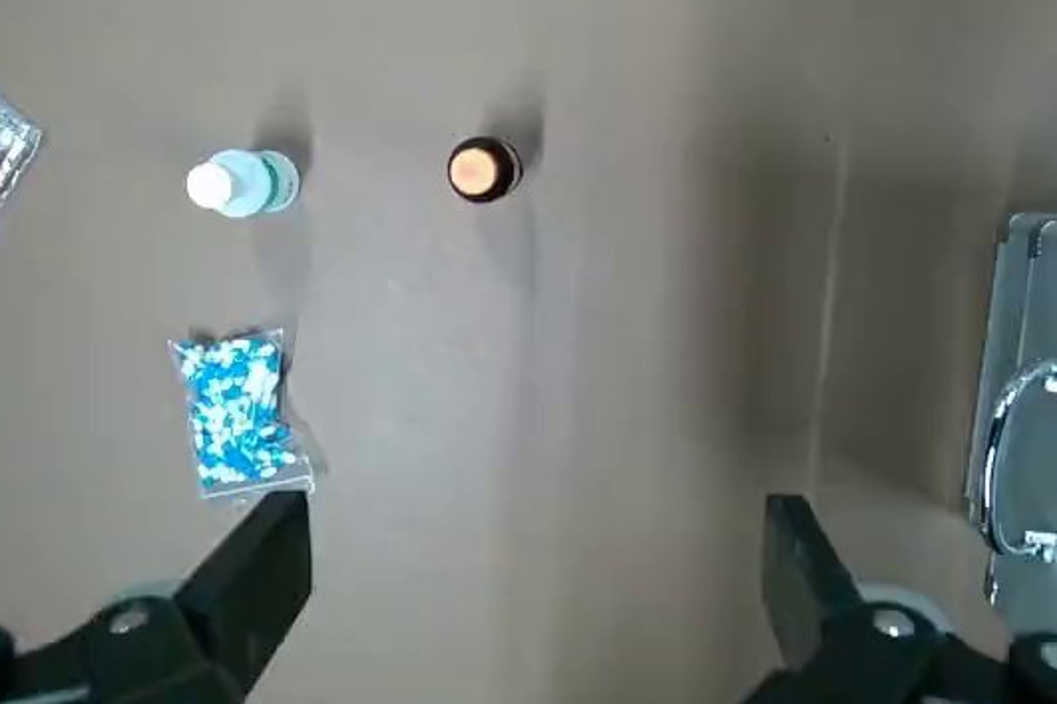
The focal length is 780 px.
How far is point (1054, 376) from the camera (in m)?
0.411
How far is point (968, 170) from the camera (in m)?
0.581
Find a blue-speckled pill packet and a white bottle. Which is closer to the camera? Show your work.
Blue-speckled pill packet: pixel (245, 448), depth ≈ 60.6 cm
White bottle: pixel (241, 183), depth ≈ 50.6 cm
Compare the depths: 50.6 < 60.6
Closer: white bottle
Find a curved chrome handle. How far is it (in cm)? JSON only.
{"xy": [1038, 543], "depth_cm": 41.7}
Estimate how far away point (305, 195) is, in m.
0.589
